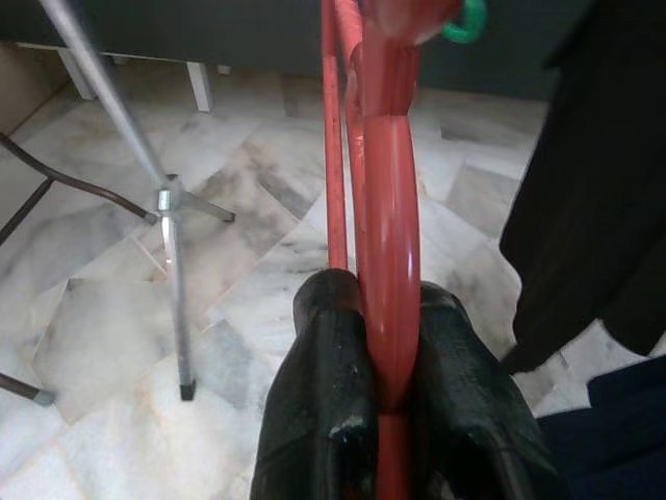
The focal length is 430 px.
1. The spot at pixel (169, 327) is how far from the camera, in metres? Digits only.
0.862
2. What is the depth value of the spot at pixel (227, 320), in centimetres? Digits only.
87.7
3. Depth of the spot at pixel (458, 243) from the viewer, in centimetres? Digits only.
102.9
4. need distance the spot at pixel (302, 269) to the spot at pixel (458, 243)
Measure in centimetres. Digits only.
38.5
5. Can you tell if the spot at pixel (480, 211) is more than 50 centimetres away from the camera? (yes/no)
Yes
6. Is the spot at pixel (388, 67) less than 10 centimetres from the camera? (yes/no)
Yes
